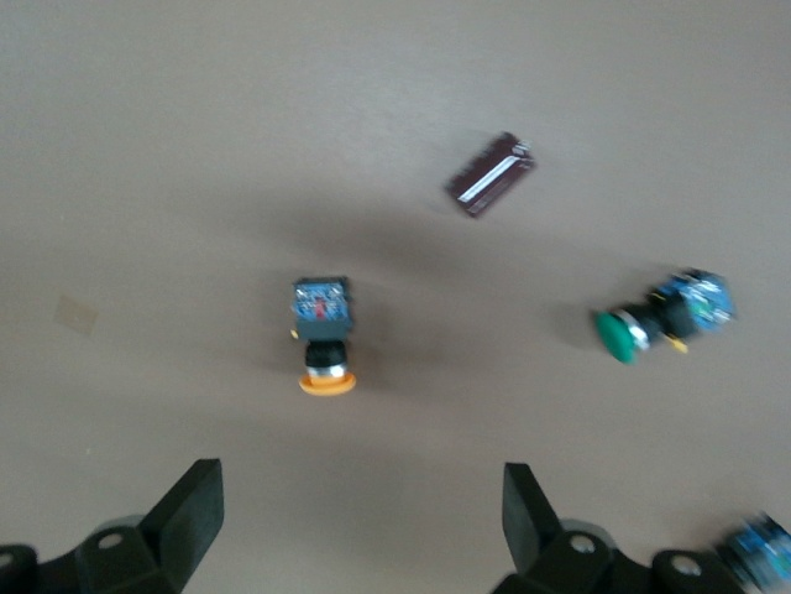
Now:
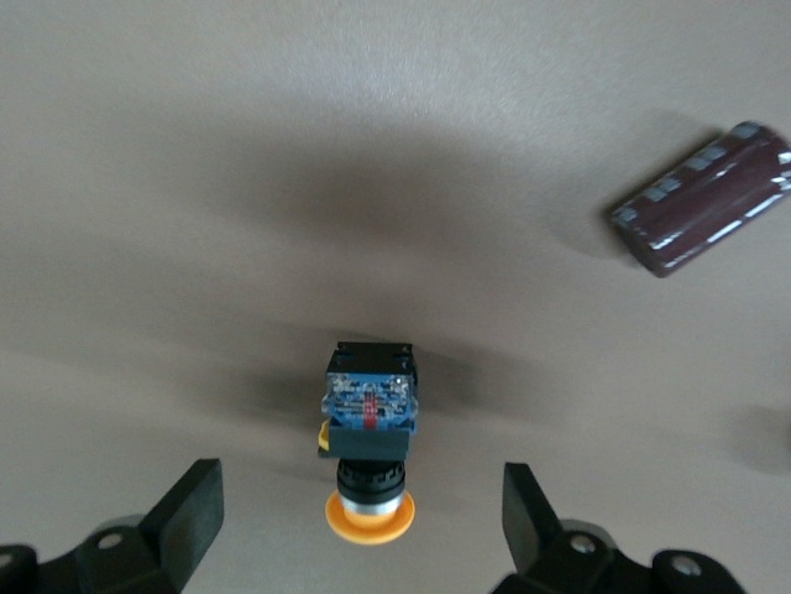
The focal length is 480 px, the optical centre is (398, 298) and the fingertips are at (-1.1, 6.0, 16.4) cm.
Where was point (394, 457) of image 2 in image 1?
[337, 337]
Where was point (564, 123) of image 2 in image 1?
[416, 139]
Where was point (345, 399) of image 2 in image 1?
[304, 302]
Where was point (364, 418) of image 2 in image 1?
[316, 313]
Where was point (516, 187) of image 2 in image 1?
[395, 177]
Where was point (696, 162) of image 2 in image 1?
[482, 154]
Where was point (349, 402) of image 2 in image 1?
[306, 304]
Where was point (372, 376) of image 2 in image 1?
[318, 286]
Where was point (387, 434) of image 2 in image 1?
[331, 323]
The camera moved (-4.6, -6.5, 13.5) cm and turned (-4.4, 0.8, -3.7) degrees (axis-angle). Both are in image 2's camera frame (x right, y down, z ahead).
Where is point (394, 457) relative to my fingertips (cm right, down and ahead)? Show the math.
Same point in image 1: (337, 337)
Lens distortion: small
Corrected for the turn = (337, 337) rotated by (4.4, -0.8, 3.7) degrees = (329, 296)
Disparity in y = 296 − 457 = -161 px
Pixels from centre = 296 − 298 = -2 px
Depth = (focal length × move down − pixels from centre × move ahead) / disparity = (480 × (-6.5) − (-2) × 13.5) / (-161) = (-3120 − (-27)) / (-161) = -3093 / (-161) = 19.2 cm
Right of the camera = (x − centre x) × depth / focal length = (394 − 398) × 19.2 / 480 = -0.2 cm
Down from the camera = (y − centre y) × depth / focal length = (457 − 298) × 19.2 / 480 = 6.4 cm
Offset = (right, down, depth) − fingertips = (-0.2, 6.4, 19.2) − (-1.1, 6.0, 16.4) = (0.9, 0.4, 2.8) cm
Between the fingers? no
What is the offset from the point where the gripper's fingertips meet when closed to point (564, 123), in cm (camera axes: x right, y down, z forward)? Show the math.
Same point in image 1: (416, 139)
Lens distortion: small
Corrected for the turn = (416, 139) rotated by (4.4, -0.8, 3.7) degrees = (421, 98)
Disparity in x = 421 − 564 = -143 px
Pixels from centre = 421 − 398 = 23 px
Depth = (focal length × move right − pixels from centre × move ahead) / disparity = (480 × (-4.6) − 23 × 13.5) / (-143) = (-2208 − 310.5) / (-143) = -2518.5 / (-143) = 17.6 cm
Right of the camera = (x − centre x) × depth / focal length = (564 − 398) × 17.6 / 480 = 6.1 cm
Down from the camera = (y − centre y) × depth / focal length = (123 − 298) × 17.6 / 480 = -6.4 cm
Offset = (right, down, depth) − fingertips = (6.1, -6.4, 17.6) − (-1.1, 6.0, 16.4) = (7.2, -12.4, 1.2) cm
Between the fingers? no
